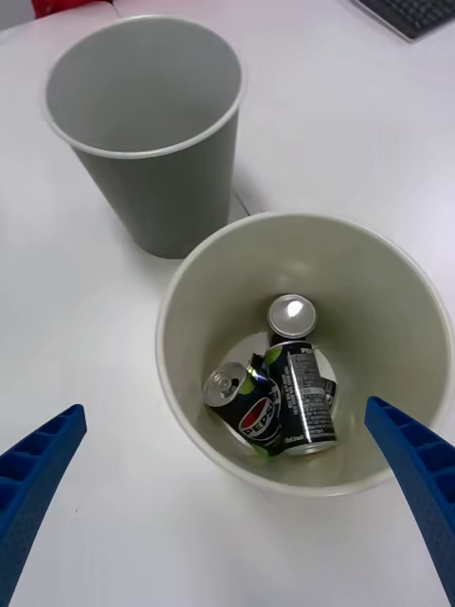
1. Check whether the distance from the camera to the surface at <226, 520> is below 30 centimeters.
No.
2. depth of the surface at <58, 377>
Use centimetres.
Roughly 47.9 centimeters.
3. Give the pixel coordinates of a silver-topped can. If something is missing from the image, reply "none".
<290, 316>
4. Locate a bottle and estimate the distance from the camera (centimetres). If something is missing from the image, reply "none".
none
